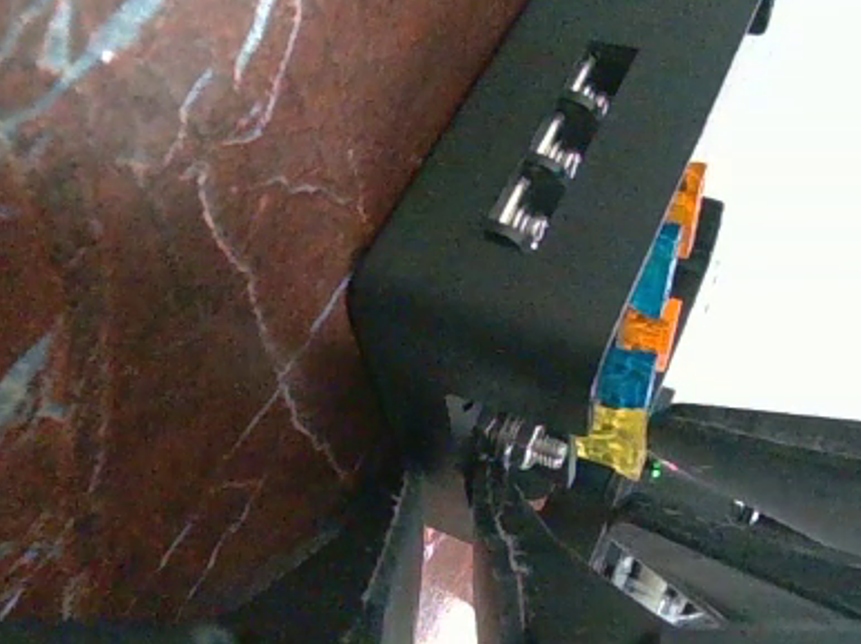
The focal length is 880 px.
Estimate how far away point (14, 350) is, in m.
0.062
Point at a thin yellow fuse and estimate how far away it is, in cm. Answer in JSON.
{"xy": [616, 442], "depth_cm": 15.2}
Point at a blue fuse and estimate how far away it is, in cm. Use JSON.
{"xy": [627, 375], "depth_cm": 15.7}
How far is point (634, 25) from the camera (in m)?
0.124
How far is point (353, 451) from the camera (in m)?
0.126
